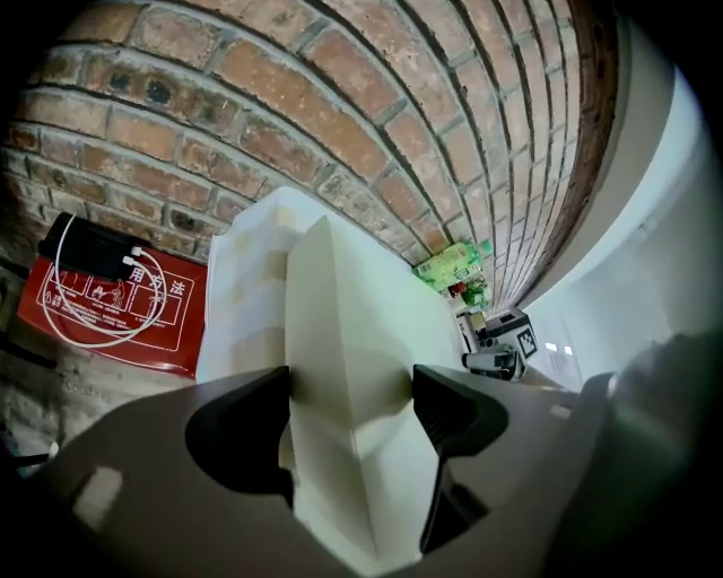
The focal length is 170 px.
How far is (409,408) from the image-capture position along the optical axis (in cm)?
8.4

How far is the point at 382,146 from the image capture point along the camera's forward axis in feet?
0.590

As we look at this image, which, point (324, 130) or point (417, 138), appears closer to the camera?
point (324, 130)

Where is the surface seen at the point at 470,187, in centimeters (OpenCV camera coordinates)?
(20.4, -18.2, 25.3)

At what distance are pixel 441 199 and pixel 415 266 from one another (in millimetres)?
213

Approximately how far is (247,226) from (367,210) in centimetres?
18.3

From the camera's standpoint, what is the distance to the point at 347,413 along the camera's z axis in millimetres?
59

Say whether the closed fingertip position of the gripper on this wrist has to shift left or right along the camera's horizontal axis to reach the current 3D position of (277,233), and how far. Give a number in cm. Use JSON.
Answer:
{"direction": "left", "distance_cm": 9.2}

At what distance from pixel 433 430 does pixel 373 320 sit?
2.49 inches

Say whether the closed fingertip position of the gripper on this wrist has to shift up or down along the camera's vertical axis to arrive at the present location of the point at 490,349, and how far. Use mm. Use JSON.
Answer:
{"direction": "down", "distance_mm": 78}

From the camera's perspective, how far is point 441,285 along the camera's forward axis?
0.423 m

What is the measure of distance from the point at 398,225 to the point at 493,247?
0.386m

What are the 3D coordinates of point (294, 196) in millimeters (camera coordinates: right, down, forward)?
(-85, -119, 202)

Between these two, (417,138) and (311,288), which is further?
(417,138)

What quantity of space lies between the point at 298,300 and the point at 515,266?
100.1cm

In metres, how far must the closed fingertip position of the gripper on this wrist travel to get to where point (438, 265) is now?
0.358

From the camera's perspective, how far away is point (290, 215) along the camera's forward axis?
0.185 m

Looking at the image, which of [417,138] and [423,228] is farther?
[423,228]

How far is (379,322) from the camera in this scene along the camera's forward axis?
0.296ft

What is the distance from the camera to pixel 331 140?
0.164 meters

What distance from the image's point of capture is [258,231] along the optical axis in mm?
176

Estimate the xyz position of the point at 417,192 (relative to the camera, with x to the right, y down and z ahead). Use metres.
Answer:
(0.097, -0.156, 0.252)

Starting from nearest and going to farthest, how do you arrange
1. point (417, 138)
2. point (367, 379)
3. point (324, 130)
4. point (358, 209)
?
1. point (367, 379)
2. point (324, 130)
3. point (417, 138)
4. point (358, 209)

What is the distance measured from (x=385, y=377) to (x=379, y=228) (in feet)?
0.919

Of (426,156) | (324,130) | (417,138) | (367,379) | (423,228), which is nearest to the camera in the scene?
(367,379)

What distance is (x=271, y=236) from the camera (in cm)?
16.0

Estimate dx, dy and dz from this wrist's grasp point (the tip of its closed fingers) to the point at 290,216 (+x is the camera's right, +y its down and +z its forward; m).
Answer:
(-0.087, -0.137, 0.074)
